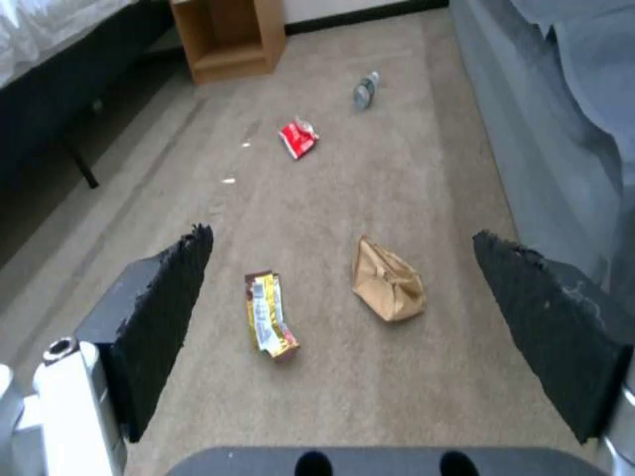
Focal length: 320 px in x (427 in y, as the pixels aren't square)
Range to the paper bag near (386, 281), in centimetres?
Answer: 60.4
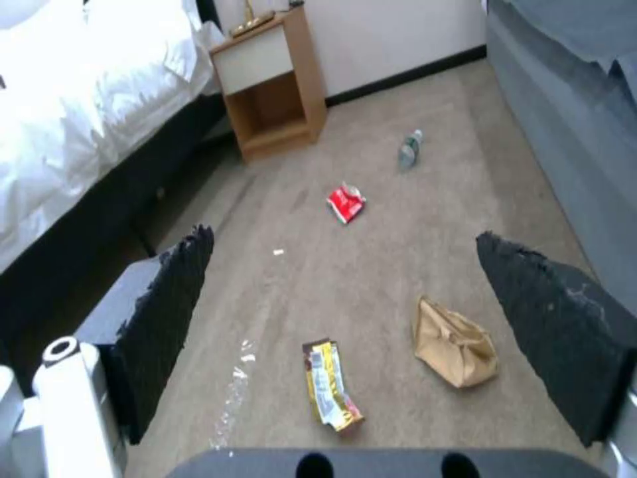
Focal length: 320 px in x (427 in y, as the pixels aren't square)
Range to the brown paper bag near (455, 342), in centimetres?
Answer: 56.2
